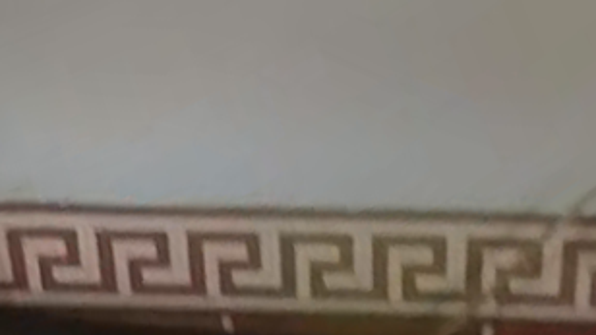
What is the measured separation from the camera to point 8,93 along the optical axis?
3.598 ft

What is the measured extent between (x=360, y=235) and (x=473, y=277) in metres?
0.096

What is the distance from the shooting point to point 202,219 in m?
1.050

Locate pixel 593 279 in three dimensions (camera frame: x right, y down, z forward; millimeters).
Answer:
(233, 88, 1012)

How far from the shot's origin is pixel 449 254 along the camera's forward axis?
103.0 cm

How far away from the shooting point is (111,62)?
1106 millimetres

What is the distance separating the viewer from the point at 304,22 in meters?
1.094

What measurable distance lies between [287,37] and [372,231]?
189 millimetres

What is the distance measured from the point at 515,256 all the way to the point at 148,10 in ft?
1.217

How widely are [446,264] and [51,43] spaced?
1.251 feet

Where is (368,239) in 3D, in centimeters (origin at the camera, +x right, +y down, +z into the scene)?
(5.7, 5.8, 104.1)

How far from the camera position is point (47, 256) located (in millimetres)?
1059

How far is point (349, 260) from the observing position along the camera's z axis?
3.426 feet

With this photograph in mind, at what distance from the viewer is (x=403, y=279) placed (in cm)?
103.9

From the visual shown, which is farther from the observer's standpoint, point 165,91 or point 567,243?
point 165,91

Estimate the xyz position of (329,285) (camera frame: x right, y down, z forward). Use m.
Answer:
(0.026, 0.096, 1.051)

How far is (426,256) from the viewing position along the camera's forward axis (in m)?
1.033

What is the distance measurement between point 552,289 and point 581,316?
32mm

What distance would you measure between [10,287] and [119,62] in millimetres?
210
